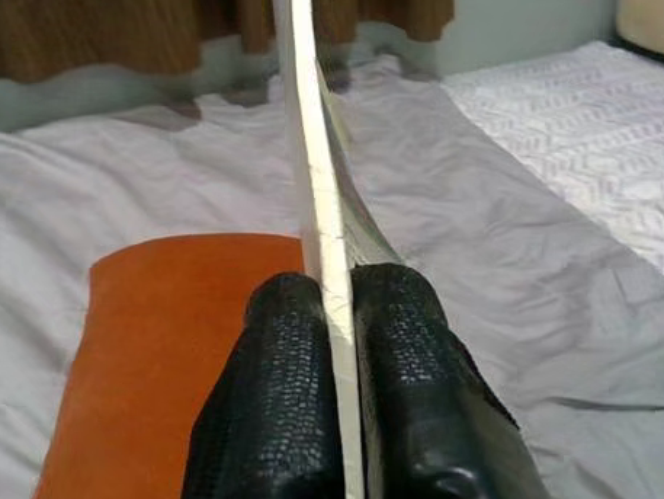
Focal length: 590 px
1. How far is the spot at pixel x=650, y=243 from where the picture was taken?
Close to 638 mm.
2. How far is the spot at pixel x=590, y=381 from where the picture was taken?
Close to 410 mm.
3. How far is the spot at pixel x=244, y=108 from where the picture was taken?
Close to 929 mm.
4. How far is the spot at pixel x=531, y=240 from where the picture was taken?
Close to 625 mm.
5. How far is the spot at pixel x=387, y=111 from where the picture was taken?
Close to 908 mm.
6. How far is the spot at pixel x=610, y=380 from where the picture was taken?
Close to 410 mm.
